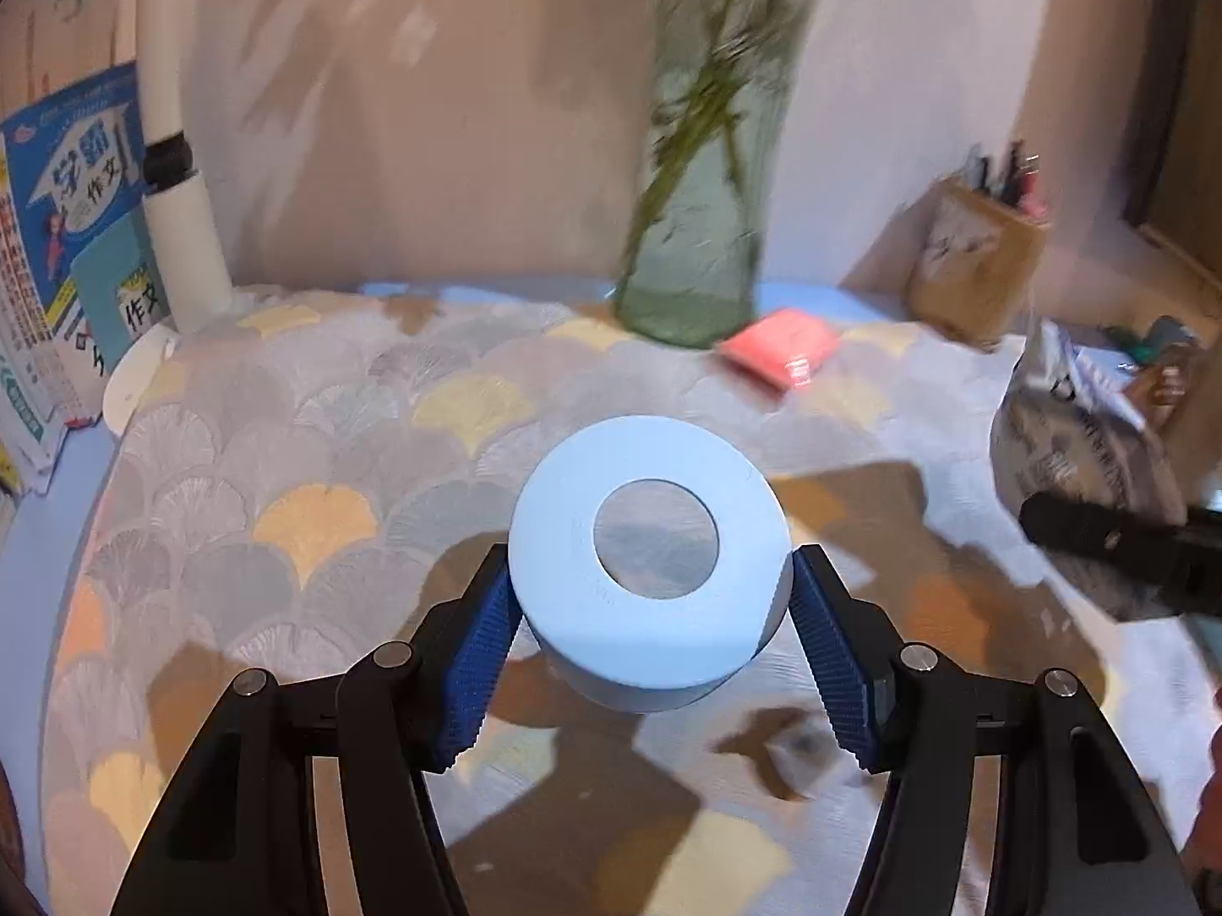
Looking through the camera, the white paper roll is about 0.18 metres away.
The physical width of the pink soft packet comes out to 0.04 metres.
Measured point to point, the pink soft packet at x=781, y=350 and the patterned cloth at x=320, y=498 are 0.22 metres apart.
Looking at the pink soft packet and the patterned cloth, the one further back is the pink soft packet.
